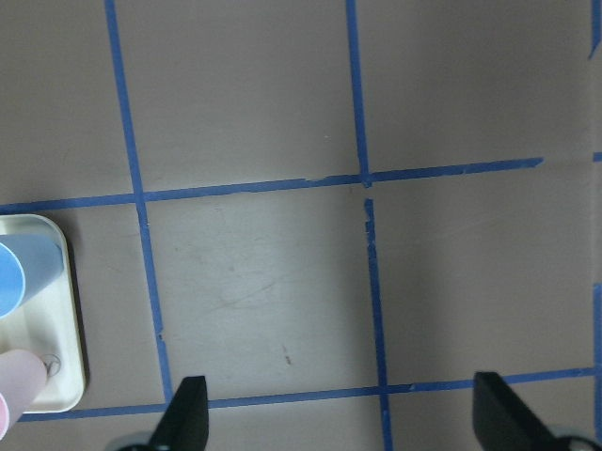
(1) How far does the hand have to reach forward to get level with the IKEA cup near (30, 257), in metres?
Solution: Close to 0.246 metres.
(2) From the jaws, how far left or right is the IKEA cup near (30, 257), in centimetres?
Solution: 26.9 centimetres to the left to line up with the IKEA cup near (30, 257).
